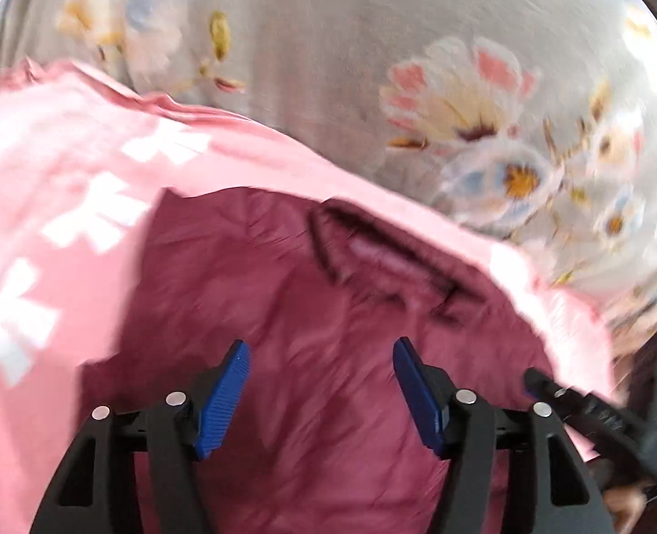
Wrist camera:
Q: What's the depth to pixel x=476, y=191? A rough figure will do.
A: 0.38 meters
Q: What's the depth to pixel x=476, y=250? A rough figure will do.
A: 0.41 meters
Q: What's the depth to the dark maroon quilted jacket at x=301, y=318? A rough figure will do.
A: 0.21 meters
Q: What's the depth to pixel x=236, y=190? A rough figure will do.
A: 0.25 meters
